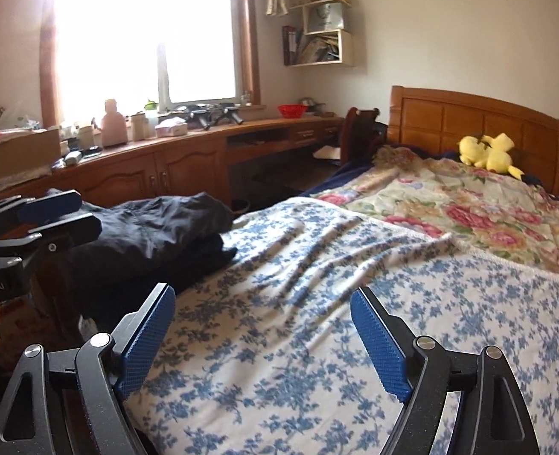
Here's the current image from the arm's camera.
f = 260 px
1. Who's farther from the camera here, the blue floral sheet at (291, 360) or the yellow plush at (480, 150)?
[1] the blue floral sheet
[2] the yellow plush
[2]
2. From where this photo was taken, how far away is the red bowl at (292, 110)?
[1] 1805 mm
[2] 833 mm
[1]
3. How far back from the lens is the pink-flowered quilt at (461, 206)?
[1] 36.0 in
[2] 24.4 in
[1]
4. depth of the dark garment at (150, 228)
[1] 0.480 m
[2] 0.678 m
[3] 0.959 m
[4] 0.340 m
[1]
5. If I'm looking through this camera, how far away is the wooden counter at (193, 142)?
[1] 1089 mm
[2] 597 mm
[1]
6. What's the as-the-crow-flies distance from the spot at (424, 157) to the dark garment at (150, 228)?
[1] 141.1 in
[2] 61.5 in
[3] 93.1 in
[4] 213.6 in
[2]
